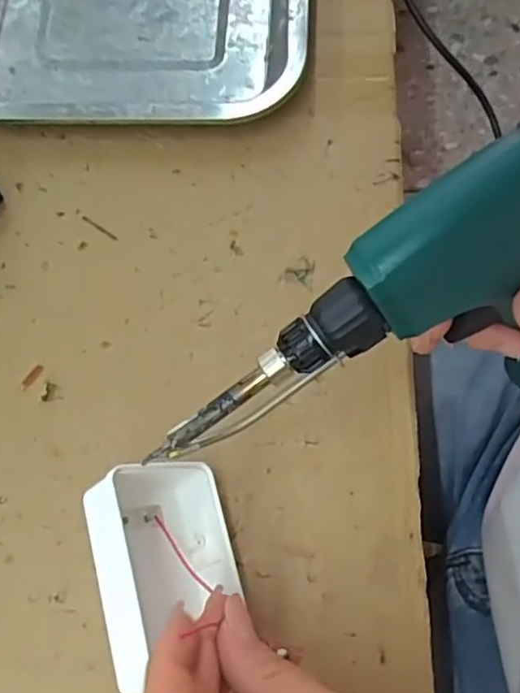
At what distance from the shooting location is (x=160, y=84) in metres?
0.391

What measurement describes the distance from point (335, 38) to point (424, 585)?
0.316 metres

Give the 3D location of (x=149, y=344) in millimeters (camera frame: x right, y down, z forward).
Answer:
(-55, 1, 335)

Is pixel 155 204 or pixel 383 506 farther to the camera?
pixel 155 204

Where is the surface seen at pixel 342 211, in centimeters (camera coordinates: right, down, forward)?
(4.7, -7.3, 35.2)

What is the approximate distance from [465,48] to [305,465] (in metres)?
1.399

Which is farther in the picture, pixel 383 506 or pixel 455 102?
pixel 455 102

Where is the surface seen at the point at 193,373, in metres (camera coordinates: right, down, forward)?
(-0.032, 0.015, 0.326)

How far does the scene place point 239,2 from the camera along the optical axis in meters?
0.408

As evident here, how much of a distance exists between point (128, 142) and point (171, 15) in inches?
3.55

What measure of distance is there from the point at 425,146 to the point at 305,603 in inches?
48.11

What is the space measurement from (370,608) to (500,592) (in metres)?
0.103

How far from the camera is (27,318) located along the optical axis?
0.346 m

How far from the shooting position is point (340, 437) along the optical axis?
0.302 metres

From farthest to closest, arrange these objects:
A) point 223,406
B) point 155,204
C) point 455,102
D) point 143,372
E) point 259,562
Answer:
point 455,102 → point 155,204 → point 143,372 → point 259,562 → point 223,406

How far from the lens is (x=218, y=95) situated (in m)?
0.381

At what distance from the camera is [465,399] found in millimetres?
434

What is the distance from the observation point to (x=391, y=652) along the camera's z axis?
26.6cm

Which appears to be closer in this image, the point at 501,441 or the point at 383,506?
the point at 383,506

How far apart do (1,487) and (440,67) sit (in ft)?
4.475

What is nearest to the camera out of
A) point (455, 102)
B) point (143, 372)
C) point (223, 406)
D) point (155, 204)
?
point (223, 406)

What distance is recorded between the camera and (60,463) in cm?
31.7

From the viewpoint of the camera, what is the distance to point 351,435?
11.85 inches
